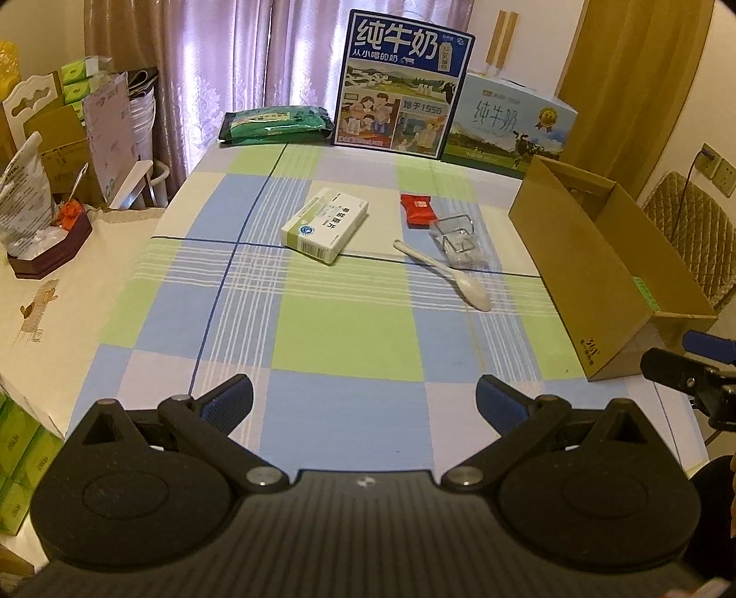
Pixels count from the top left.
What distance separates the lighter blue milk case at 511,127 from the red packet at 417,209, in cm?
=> Around 32.4cm, point to point.
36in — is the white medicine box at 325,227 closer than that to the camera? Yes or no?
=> yes
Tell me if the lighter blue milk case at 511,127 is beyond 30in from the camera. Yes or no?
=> no
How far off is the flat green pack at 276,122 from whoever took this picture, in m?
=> Around 0.580m.
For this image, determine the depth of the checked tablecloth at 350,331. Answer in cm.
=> I'd say 35.3cm.
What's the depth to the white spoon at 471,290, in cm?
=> That's 40.2cm.
